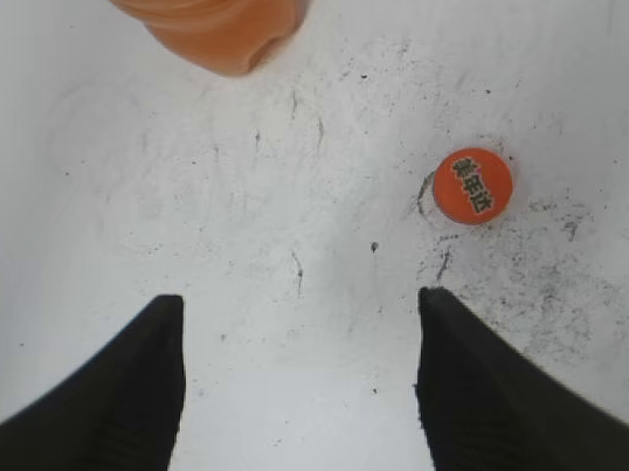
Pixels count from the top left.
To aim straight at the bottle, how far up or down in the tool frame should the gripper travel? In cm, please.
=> 5.9 cm up
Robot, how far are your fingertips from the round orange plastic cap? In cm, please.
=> 12.1 cm
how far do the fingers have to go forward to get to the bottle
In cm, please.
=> 8.1 cm
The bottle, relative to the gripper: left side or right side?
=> Left
